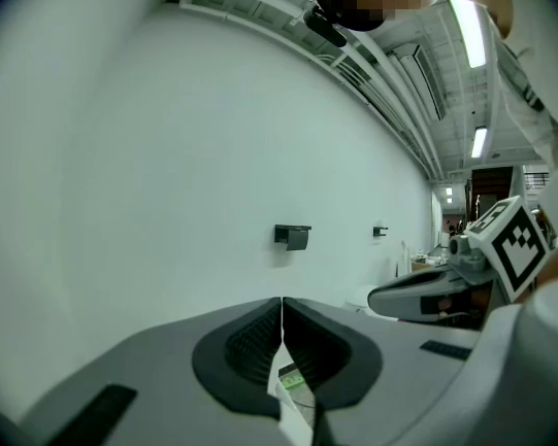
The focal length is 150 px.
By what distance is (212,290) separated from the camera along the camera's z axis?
67.2 cm

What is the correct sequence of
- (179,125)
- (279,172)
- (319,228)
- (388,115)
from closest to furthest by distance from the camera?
1. (179,125)
2. (279,172)
3. (319,228)
4. (388,115)

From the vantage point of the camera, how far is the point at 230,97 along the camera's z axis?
27.05 inches

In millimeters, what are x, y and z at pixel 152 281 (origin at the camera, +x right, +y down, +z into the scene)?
(-543, 252, 536)

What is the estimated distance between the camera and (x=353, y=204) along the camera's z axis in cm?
122.6

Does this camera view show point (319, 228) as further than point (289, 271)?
Yes

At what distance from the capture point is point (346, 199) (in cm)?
116.9

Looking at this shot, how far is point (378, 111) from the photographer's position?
143.1 centimetres

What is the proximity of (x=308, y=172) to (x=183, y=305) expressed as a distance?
1014 mm

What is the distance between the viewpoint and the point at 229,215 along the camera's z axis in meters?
0.714

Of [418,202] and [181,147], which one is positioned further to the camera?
[418,202]

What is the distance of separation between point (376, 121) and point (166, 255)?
2.478 metres

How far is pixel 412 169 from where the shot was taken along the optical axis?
7.685 feet

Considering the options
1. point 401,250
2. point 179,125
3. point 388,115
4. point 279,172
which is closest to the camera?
point 179,125

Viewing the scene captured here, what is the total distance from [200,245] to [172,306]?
31.5 cm

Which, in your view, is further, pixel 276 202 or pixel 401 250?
pixel 401 250

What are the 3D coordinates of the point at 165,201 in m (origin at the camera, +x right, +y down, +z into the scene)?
(-0.478, -0.091, 0.569)

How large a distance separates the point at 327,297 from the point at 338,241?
0.433 meters

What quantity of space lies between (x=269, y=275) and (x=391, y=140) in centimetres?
246.2

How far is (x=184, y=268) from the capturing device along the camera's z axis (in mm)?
610

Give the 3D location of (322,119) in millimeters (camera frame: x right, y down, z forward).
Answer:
(331, -796, 1041)

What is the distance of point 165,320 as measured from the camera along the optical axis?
550 mm

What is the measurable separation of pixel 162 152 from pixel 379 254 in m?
1.986
